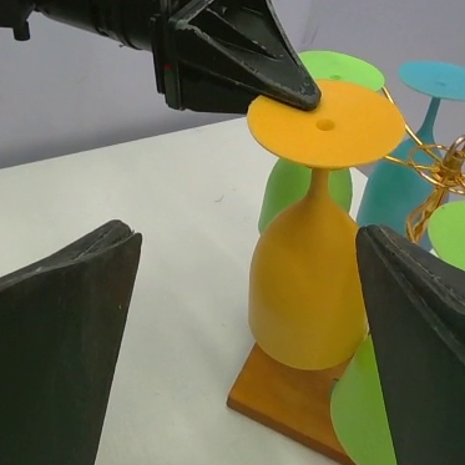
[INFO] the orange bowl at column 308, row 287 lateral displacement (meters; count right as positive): 0.033
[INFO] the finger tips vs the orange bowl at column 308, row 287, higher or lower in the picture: higher
